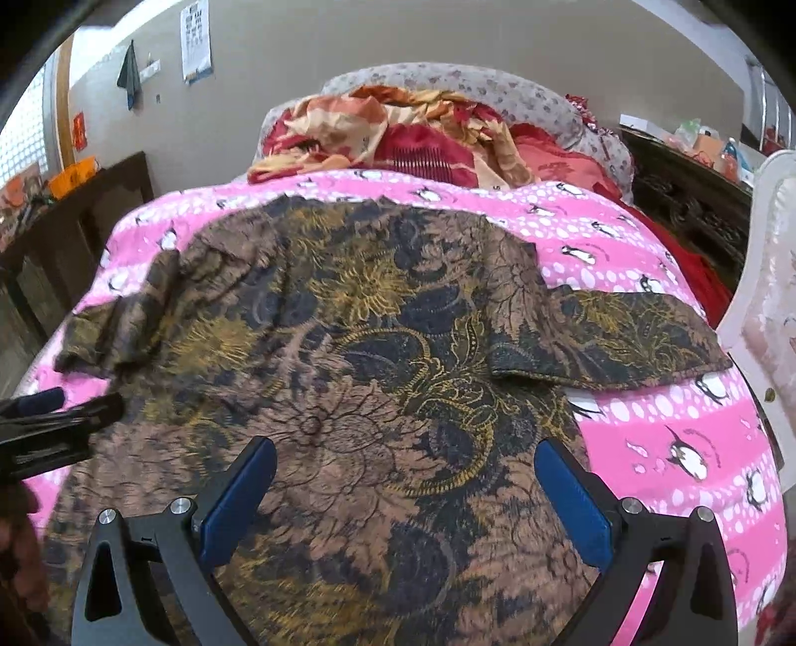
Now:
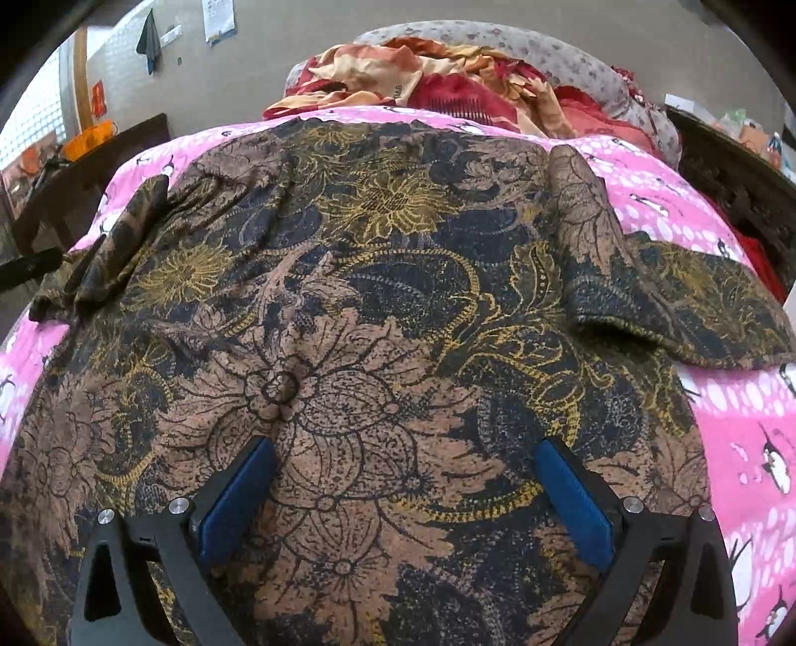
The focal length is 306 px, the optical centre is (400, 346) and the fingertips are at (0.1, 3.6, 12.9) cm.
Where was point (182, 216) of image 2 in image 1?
[197, 288]
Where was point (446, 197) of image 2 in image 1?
[406, 281]
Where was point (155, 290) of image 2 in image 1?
[189, 355]
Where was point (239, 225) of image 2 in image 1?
[251, 302]
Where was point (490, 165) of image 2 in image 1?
[440, 246]
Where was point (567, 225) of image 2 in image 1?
[491, 303]
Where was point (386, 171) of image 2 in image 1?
[361, 259]
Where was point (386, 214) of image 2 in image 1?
[364, 299]
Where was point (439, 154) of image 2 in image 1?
[401, 238]
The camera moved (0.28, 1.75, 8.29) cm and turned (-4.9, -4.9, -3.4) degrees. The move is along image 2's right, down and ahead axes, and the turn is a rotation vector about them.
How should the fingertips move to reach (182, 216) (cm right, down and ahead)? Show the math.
Match in image 1: (197, 288)
Lens distortion: too large to triangulate
Estimated depth ≈ 20.4 cm
Right of the camera ≈ -19.6 cm
Down from the camera ≈ -11.7 cm
Offset = (right, down, depth) - fingertips = (-19.6, -11.7, 20.4) - (0.1, 3.6, 12.9) = (-19.7, -15.3, 7.5) cm
Would closing now pinch that exact spot? no
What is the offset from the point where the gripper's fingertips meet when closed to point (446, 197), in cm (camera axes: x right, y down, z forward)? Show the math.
Match in image 1: (406, 281)
Lens distortion: too large to triangulate
Estimated depth ≈ 18.4 cm
Right of the camera ≈ 3.0 cm
Down from the camera ≈ -9.9 cm
Offset = (right, down, depth) - fingertips = (3.0, -9.9, 18.4) - (0.1, 3.6, 12.9) = (2.9, -13.5, 5.5) cm
Would closing now pinch that exact spot? no
